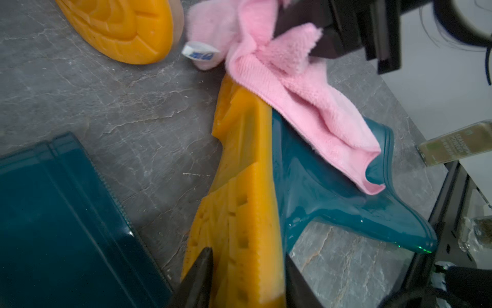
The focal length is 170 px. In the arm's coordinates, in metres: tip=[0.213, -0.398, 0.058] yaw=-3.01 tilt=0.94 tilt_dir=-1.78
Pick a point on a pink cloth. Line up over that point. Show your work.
Pink cloth: pixel (272, 66)
Spot straight below the gripper: (217, 247)
Error right in the picture ≈ 0.015 m
Error up in the picture ≈ 0.118 m
Picture right, in the arm's axes = (cos(yaw), sin(yaw)) = (cos(-3.01), sin(-3.01)) = (-0.991, -0.131)
Picture up, in the arm's axes = (-sin(yaw), cos(yaw)) = (0.131, -0.991)
Move = error right · picture right + error up · picture up = 0.015 · (-0.991, -0.131) + 0.118 · (0.131, -0.991) = (0.001, -0.119) m
New position = tip + move = (0.213, -0.398) + (0.001, -0.119) = (0.214, -0.517) m
Distance to move = √(0.001² + (-0.119)²) = 0.119 m
Already lined up (within 0.02 m)? 0.119 ≥ 0.02, so no
